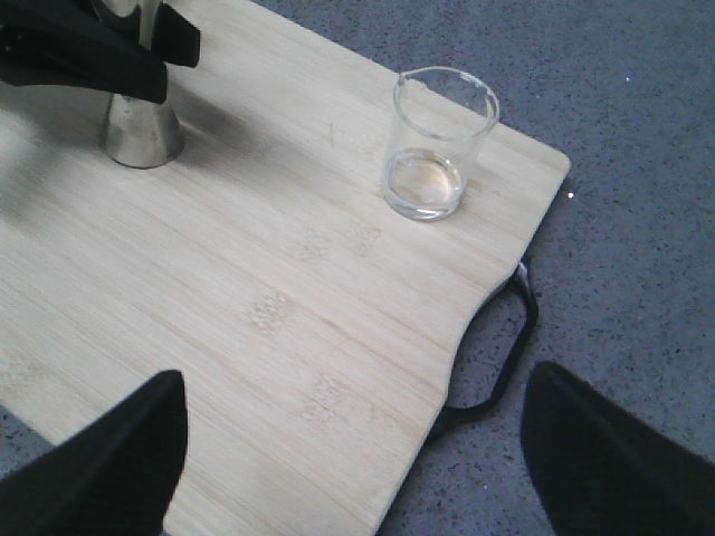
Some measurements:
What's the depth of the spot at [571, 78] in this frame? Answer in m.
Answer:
0.405
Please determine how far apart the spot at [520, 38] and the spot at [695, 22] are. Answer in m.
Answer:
0.176
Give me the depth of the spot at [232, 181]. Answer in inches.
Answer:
11.2
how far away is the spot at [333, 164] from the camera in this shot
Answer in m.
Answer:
0.300
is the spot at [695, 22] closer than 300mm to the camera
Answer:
Nope.
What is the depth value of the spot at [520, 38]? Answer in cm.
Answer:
42.6
